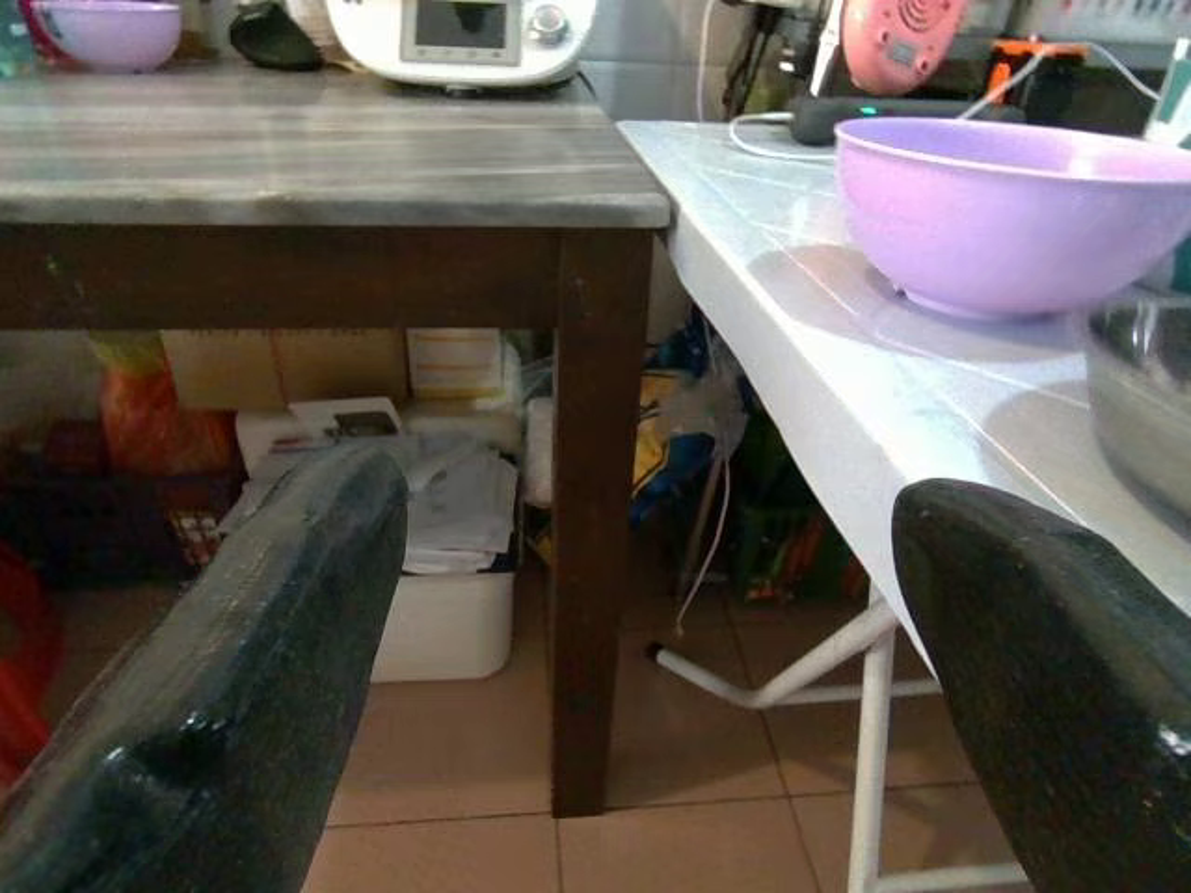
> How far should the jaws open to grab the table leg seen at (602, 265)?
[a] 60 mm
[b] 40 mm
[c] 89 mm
a
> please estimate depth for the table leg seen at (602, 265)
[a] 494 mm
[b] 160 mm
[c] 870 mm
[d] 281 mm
a
